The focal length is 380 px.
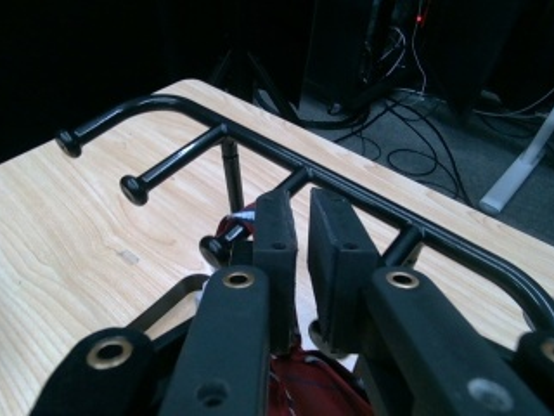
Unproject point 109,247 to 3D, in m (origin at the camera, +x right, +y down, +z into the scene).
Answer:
(-0.160, 0.037, 0.356)

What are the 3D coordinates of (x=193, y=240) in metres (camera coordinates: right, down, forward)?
(-0.082, 0.031, 0.363)

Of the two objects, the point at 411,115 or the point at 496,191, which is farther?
the point at 411,115

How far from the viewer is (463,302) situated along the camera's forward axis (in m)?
0.32

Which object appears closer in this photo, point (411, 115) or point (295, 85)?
point (295, 85)

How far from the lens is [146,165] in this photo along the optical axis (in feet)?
1.45

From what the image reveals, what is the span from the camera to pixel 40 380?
268 millimetres

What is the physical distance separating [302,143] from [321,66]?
1082mm

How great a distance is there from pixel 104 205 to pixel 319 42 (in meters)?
1.20

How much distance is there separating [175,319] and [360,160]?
28.2 cm

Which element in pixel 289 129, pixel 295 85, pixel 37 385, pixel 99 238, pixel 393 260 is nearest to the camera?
pixel 393 260

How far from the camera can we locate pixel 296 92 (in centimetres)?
147.5

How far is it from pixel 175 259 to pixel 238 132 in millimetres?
217

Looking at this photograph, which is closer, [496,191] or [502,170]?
[496,191]

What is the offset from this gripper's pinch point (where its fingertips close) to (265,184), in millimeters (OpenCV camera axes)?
(-19, -33, 309)

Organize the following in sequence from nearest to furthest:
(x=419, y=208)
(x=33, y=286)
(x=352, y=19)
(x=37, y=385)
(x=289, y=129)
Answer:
(x=37, y=385) → (x=33, y=286) → (x=419, y=208) → (x=289, y=129) → (x=352, y=19)

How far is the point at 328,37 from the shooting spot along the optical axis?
1363 millimetres

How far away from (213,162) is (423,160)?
1252 mm

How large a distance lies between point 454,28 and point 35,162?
1604 millimetres

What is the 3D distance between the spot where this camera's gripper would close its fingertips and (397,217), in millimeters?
37

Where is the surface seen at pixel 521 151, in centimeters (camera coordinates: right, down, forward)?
(100.2, -23.1, 155.6)

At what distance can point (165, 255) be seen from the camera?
35.0 centimetres

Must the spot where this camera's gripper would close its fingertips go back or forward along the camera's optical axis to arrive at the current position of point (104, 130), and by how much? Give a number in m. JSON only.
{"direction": "forward", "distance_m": 0.056}

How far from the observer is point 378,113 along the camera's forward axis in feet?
5.70

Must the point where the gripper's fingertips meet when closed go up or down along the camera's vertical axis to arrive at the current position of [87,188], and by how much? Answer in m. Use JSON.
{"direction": "up", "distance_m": 0.029}

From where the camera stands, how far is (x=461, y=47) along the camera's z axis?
56.82 inches

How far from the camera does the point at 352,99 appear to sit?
1.59 m
